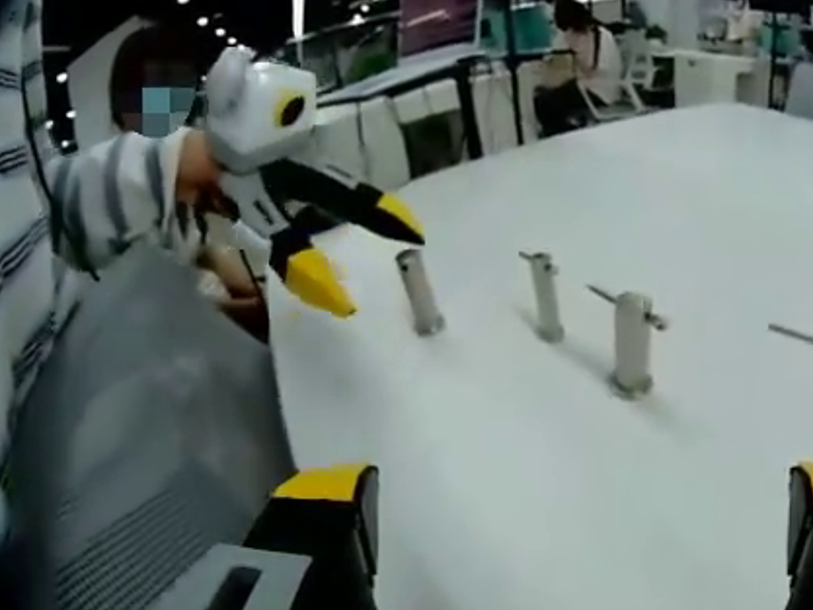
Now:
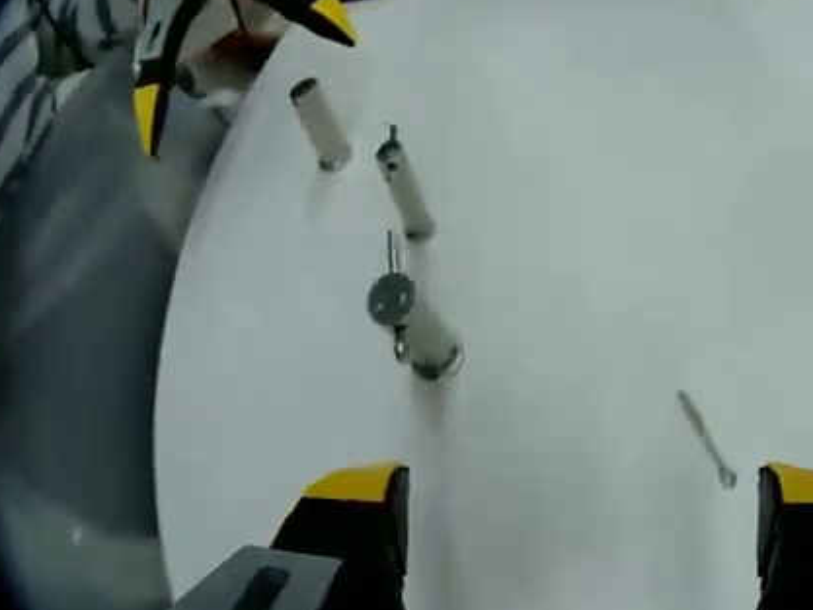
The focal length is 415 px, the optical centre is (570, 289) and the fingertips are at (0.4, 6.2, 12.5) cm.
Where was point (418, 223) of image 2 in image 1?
[552, 327]
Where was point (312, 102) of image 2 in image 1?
[415, 269]
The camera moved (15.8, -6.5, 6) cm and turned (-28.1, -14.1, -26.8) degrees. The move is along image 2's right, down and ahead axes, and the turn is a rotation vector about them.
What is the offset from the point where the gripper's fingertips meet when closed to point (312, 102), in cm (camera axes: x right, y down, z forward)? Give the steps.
In image 1: (415, 269)
Lens distortion: too large to triangulate
Depth ≈ 18.7 cm
Right of the camera ≈ -14.8 cm
Down from the camera ≈ -10.8 cm
From the fingertips = (right, down, depth) - fingertips = (-14.8, -10.8, 18.7) - (0.4, 6.2, 12.5) = (-15.2, -17.0, 6.2) cm
Is that point where the fingertips would close? no
